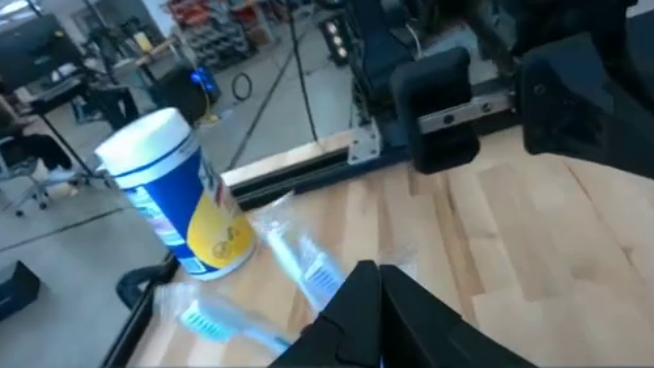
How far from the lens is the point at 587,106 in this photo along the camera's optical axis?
19.3cm

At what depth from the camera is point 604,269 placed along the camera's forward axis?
38.5 centimetres

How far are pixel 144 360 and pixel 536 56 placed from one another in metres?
0.562

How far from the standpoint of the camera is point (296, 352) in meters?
0.062

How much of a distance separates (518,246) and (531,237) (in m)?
0.019

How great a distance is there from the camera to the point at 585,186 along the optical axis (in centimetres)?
49.6

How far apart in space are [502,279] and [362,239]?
21.0 cm

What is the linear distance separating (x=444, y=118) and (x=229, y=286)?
47.8cm

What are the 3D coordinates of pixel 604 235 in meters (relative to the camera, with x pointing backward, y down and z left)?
(-0.420, 0.052, -0.284)

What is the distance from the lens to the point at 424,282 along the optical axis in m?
0.467

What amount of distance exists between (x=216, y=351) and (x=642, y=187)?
1.719ft

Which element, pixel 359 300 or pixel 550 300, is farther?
pixel 550 300

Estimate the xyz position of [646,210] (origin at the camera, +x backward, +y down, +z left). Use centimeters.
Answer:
(-42.5, 2.7, -33.1)

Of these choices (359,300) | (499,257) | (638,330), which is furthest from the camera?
(499,257)

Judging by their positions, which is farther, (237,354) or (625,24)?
(237,354)

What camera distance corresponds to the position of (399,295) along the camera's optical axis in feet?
0.279

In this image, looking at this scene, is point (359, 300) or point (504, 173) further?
point (504, 173)

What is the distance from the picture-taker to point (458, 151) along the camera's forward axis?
22.9 cm

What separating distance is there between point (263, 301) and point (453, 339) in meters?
0.514

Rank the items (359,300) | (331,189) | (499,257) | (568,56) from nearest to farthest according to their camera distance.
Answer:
1. (359,300)
2. (568,56)
3. (499,257)
4. (331,189)

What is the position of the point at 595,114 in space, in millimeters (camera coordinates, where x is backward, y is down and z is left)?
(-192, -32, -123)

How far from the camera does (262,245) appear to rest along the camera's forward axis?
68.3 cm

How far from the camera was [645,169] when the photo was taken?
0.183 meters
